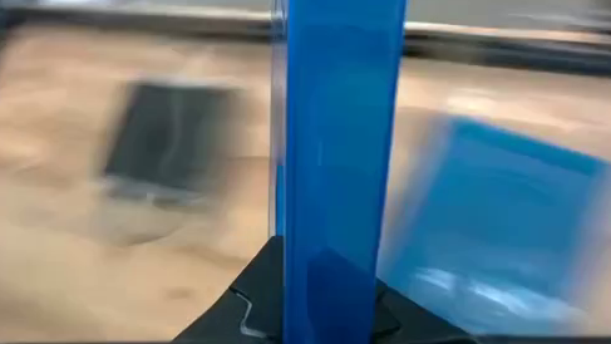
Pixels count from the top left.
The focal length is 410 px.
How far away from the viewer does the surface at (610, 311) sit? Report lengths in centimeters.
Answer:
32 cm.
distance camera the surface at (157, 58)
Report lengths in centimeters.
Answer:
47 cm.
Looking at this photo, what's the depth of the surface at (581, 108)? Report lengths in centimeters.
Answer:
38 cm.
dist the surface at (610, 311) to the surface at (437, 38)? Report lengths in centimeters.
Answer:
27 cm.
